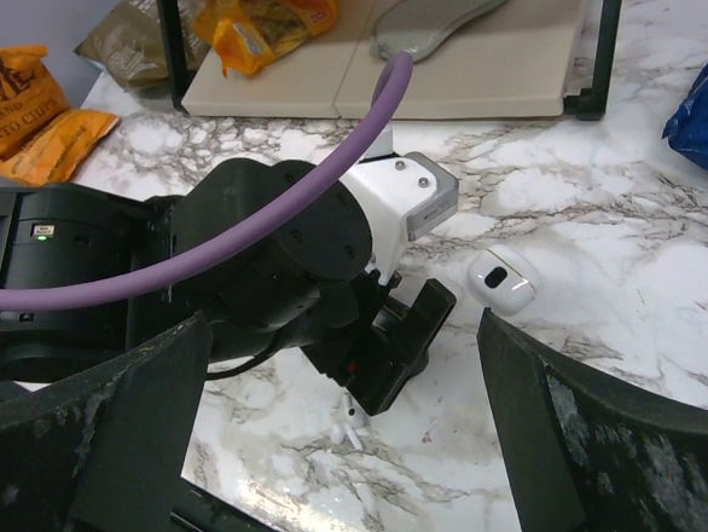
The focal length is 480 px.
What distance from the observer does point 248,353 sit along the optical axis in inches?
9.82

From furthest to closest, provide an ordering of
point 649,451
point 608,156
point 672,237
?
1. point 608,156
2. point 672,237
3. point 649,451

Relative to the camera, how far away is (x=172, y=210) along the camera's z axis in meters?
0.211

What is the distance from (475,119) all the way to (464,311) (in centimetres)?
19.7

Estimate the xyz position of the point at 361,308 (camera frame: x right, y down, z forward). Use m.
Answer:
(0.005, 0.027, 0.297)

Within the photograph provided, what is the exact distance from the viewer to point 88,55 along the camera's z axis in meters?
0.757

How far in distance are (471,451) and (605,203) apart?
22.5 centimetres

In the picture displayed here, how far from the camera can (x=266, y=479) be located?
1.322 ft

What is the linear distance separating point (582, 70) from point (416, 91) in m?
0.153

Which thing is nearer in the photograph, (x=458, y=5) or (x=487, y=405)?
(x=487, y=405)

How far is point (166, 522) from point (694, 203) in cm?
40.5

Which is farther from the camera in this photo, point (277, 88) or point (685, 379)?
point (277, 88)

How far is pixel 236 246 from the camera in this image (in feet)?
0.482

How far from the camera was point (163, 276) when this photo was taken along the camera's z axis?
14.8 cm

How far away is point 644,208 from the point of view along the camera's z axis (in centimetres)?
36.8

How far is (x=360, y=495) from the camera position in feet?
1.209

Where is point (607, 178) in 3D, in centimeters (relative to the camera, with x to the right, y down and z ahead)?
(21.1, -7.3, 38.9)

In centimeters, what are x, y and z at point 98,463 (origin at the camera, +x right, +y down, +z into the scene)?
(-4.7, 3.6, 8.7)

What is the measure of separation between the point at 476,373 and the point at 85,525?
32.3 centimetres

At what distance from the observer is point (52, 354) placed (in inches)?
7.09

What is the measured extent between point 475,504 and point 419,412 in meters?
0.075

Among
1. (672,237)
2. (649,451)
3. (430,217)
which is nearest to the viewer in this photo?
(649,451)

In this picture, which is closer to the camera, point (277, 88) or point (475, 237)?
point (475, 237)
